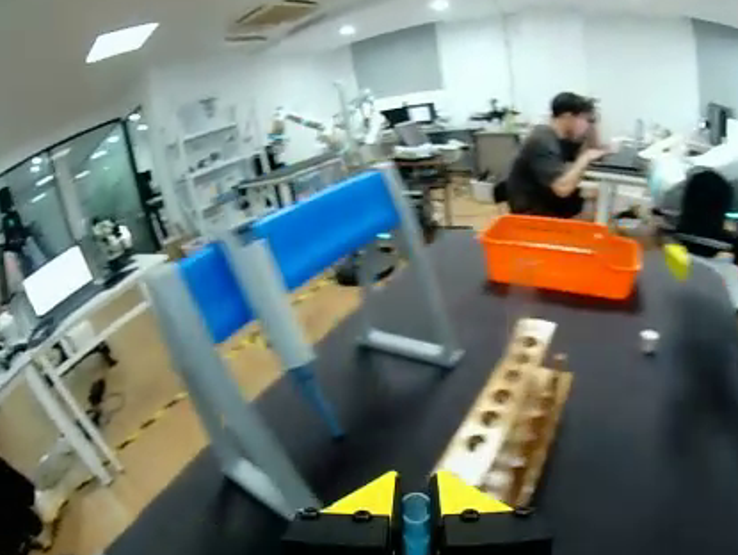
The depth of the spot at (x=224, y=152) is 4.60 meters.
Of the spot at (x=507, y=79) and the spot at (x=669, y=530), nearest the camera position is the spot at (x=669, y=530).
The distance between the camera and the spot at (x=299, y=137) comes out to 5.38 meters.
